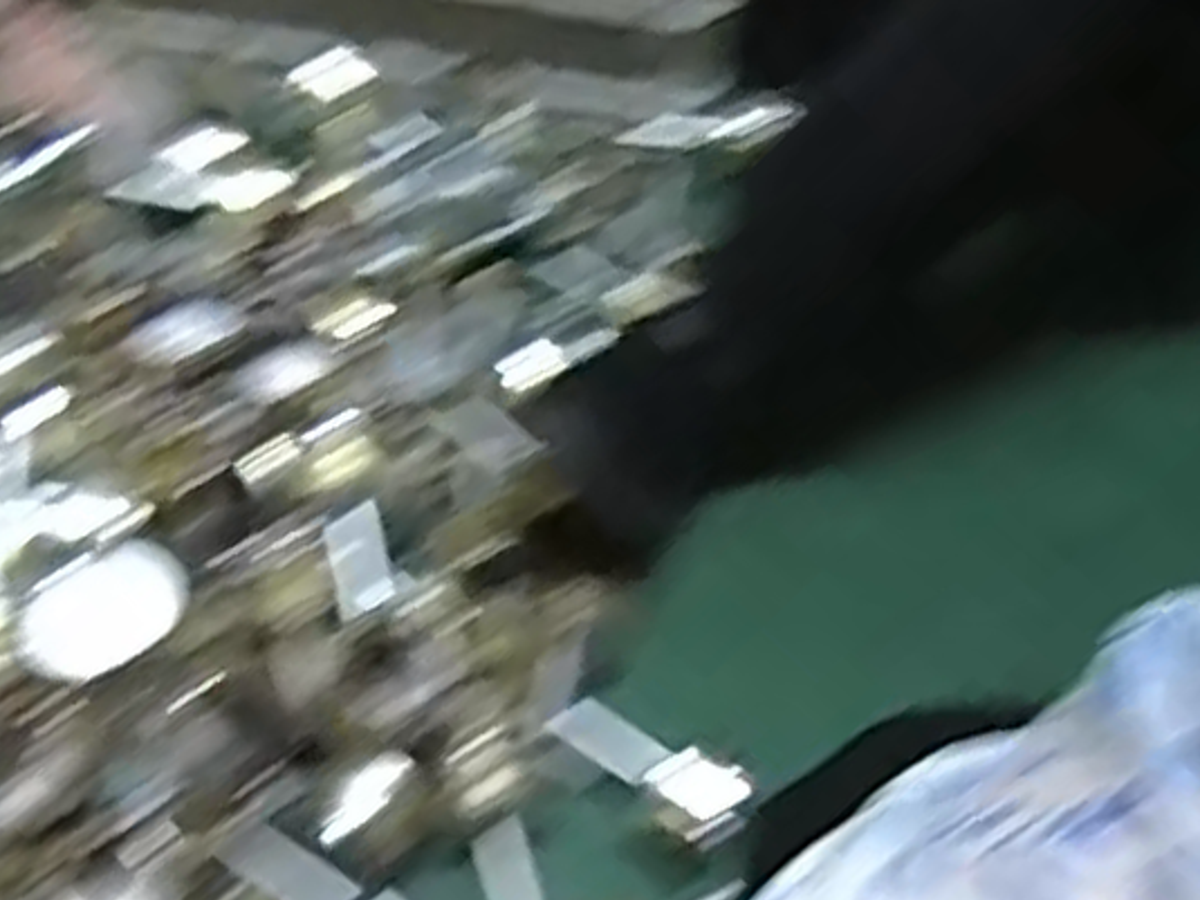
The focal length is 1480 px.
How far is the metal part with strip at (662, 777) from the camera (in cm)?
78.8
